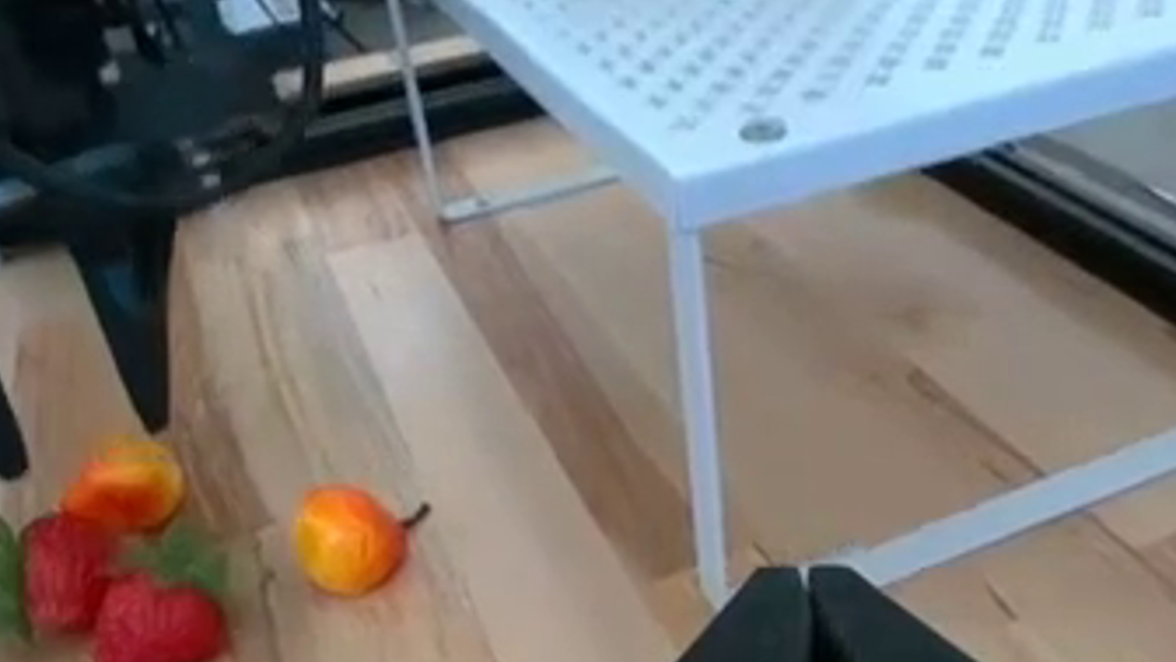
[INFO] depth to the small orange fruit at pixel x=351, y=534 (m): 0.33
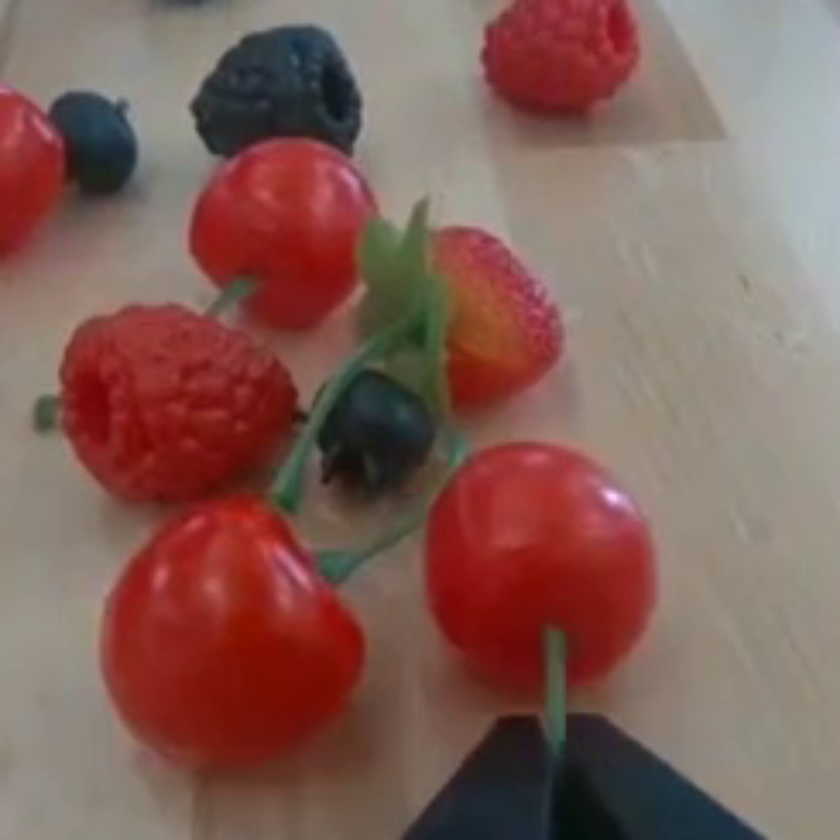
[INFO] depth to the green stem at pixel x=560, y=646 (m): 0.11
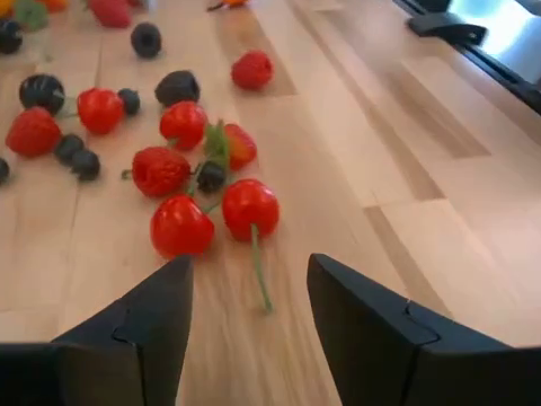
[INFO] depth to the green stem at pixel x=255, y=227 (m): 0.15
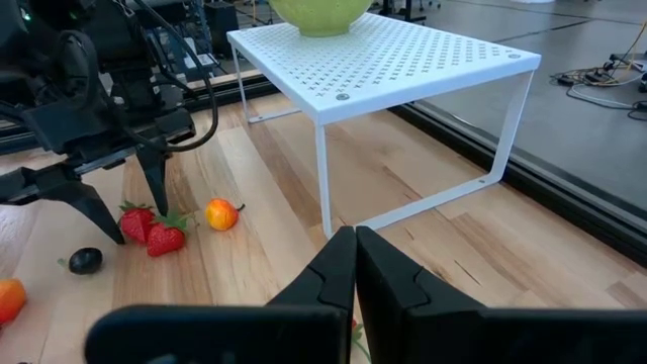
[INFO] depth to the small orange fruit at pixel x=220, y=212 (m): 0.33
